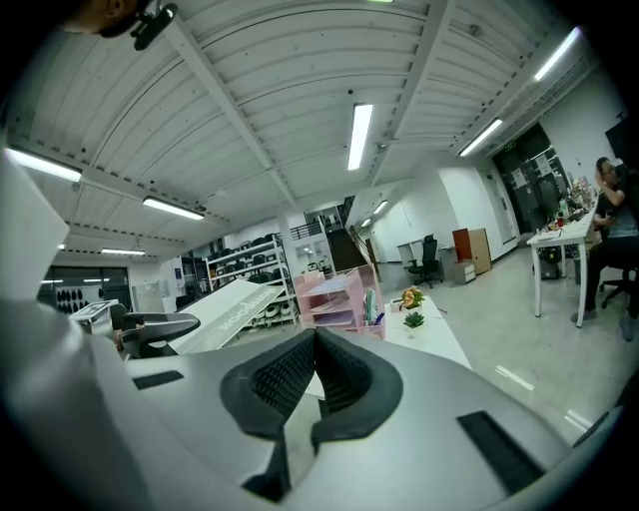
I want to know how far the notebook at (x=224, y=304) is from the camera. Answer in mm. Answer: The depth is 231mm.
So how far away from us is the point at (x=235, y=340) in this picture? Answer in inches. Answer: Approximately 103.1in.
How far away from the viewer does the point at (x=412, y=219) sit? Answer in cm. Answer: 384.0cm.
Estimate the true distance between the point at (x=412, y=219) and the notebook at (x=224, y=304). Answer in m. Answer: Roughly 4.718m in a straight line.
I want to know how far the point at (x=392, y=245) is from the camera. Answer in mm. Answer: 5266mm or so.
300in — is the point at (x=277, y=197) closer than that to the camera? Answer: Yes.
